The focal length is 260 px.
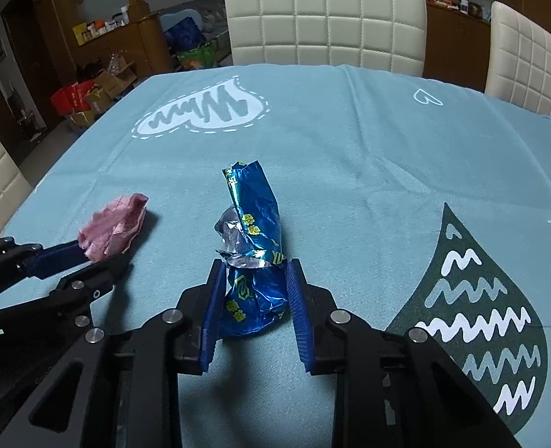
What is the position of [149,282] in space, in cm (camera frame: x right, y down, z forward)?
(-7.6, 3.7, 14.3)

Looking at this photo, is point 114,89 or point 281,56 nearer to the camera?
point 281,56

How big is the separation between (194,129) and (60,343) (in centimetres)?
23.2

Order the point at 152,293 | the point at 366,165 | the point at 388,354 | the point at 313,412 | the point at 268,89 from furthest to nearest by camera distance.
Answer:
the point at 268,89
the point at 366,165
the point at 152,293
the point at 313,412
the point at 388,354

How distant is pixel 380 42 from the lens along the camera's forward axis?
1.194 ft

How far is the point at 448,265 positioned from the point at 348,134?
14.3cm

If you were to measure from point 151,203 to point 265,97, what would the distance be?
0.182 metres

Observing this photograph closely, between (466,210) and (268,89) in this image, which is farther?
(268,89)

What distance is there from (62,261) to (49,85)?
135.00 inches

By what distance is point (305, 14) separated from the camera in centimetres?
36.1

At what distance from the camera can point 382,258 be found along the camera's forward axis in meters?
0.143

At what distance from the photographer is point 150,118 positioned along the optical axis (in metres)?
0.277

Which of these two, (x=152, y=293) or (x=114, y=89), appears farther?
(x=114, y=89)

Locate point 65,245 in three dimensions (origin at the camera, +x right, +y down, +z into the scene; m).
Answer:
(-0.133, 0.016, 0.126)

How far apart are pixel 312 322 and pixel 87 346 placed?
2.80 inches

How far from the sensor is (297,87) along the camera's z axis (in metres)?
0.289

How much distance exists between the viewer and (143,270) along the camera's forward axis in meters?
0.149

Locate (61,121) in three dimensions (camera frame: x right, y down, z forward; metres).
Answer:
(-2.817, -1.315, 2.364)

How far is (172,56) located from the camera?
190.5 centimetres

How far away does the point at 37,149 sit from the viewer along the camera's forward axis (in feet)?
6.615

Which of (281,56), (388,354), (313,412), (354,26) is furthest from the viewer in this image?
(281,56)

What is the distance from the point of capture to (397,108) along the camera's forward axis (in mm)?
247

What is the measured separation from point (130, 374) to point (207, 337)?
0.029 metres
